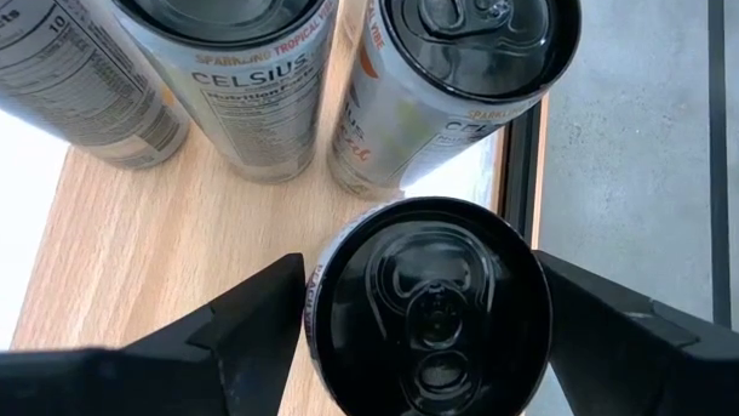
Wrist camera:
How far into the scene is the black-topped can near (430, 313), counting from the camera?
about 0.083 m
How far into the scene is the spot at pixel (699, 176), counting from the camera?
about 1.236 m
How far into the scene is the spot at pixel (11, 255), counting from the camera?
about 0.205 m
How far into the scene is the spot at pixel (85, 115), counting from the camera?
about 0.148 m
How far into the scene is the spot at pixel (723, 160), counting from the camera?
about 1.261 m
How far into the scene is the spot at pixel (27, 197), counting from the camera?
about 0.211 m
